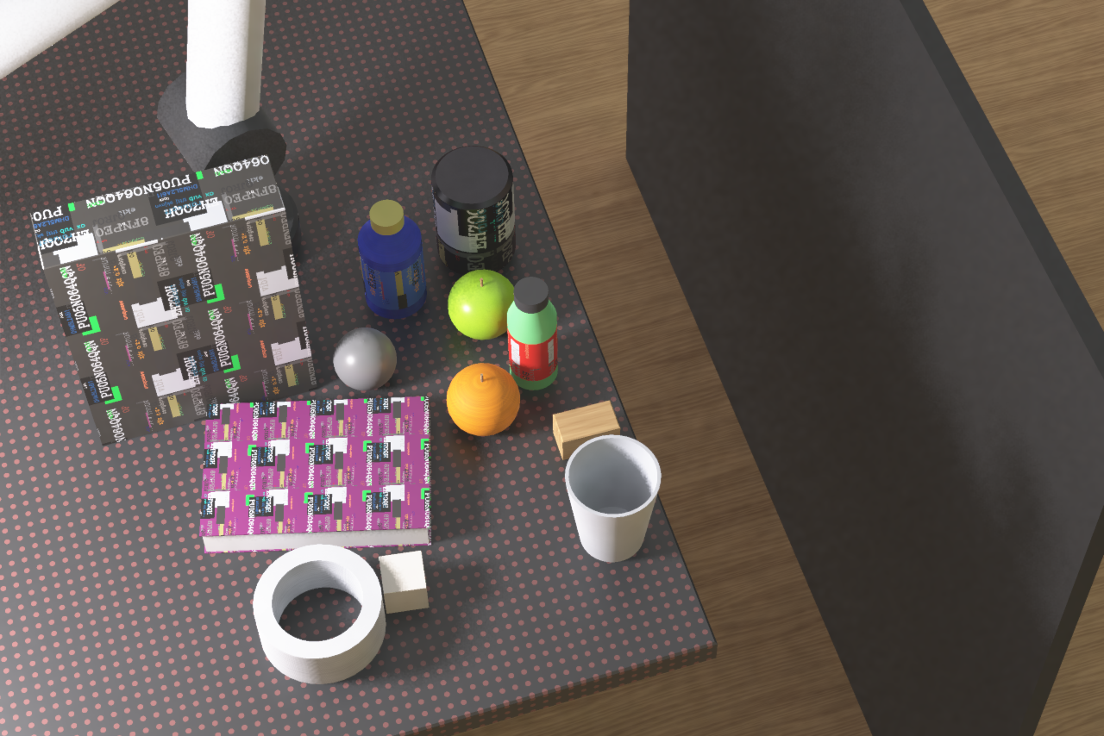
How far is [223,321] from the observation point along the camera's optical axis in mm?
1943

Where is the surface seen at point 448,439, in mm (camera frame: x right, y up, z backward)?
(-93, -63, -2038)

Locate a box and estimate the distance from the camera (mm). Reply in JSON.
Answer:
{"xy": [178, 297], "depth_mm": 1898}

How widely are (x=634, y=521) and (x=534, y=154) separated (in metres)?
1.545

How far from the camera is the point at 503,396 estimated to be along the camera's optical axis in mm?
1999

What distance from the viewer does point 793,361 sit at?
2752 millimetres

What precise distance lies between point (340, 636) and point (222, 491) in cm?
18.6

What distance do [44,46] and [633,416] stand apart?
4.846 ft

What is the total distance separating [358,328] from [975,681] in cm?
78.8

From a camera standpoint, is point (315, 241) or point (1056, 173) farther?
point (1056, 173)

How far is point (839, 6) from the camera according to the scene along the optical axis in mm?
2239

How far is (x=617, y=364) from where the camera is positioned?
3168mm

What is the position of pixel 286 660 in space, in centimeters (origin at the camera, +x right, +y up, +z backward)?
(-21.8, -24.1, -188.3)

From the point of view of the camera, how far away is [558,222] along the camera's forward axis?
3305mm

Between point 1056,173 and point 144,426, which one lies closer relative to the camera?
point 144,426

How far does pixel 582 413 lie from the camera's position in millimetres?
2014

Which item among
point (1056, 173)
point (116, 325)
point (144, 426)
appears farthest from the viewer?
point (1056, 173)

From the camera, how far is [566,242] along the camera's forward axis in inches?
129.35
